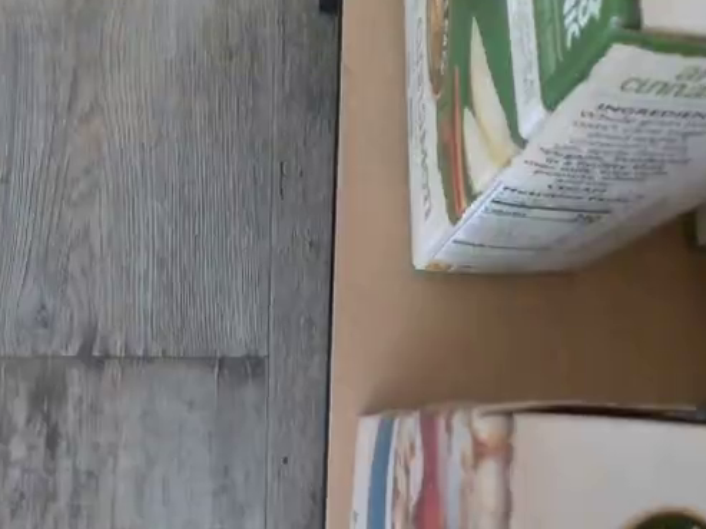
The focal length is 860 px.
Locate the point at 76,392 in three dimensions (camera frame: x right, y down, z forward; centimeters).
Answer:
(-12.3, 5.7, 38.9)

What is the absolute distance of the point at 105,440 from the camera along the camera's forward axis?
38.5 cm

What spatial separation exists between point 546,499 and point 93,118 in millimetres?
351

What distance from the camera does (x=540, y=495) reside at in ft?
0.373

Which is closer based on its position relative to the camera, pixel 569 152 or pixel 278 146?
pixel 569 152

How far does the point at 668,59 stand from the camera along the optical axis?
13.4 centimetres

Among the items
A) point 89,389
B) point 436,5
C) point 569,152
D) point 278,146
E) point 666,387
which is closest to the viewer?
point 569,152

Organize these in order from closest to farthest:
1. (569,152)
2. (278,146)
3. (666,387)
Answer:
(569,152) < (666,387) < (278,146)

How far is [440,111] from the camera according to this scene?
25.2cm

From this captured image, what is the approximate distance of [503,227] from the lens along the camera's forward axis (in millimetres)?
245

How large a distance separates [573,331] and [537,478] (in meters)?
0.218

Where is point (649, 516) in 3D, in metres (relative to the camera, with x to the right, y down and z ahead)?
(0.040, 0.034, 0.114)

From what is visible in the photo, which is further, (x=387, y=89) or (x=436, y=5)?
(x=387, y=89)

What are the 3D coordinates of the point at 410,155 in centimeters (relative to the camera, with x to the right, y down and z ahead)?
(2.1, -4.0, 31.9)

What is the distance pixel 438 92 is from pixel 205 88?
7.70 inches

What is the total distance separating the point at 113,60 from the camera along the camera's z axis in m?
0.422

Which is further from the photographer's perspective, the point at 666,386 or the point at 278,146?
the point at 278,146

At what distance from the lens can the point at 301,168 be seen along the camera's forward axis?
1.362 feet

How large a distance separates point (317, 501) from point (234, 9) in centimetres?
23.8

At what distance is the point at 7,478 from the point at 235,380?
105mm

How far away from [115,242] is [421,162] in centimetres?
17.5

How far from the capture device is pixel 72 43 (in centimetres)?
42.3

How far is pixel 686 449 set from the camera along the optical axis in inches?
4.60
